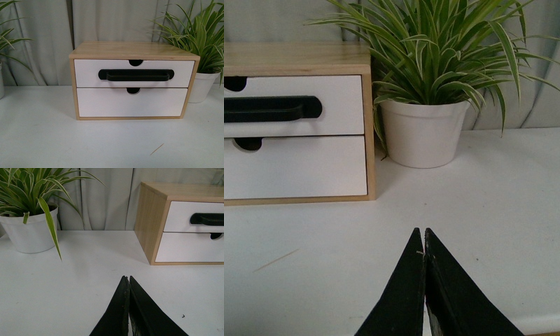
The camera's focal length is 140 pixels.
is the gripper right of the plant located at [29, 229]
Yes.
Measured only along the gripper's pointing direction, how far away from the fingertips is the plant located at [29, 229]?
308mm.
